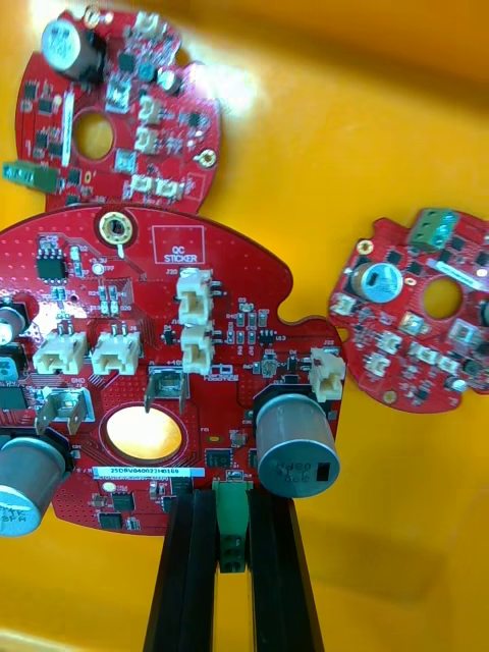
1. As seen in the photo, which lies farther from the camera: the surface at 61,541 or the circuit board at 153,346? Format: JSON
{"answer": "surface at 61,541"}
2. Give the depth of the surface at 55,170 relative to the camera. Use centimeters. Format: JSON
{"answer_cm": 17.0}
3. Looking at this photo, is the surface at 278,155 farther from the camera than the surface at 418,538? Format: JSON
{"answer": false}
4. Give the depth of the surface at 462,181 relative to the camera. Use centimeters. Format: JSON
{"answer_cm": 16.8}
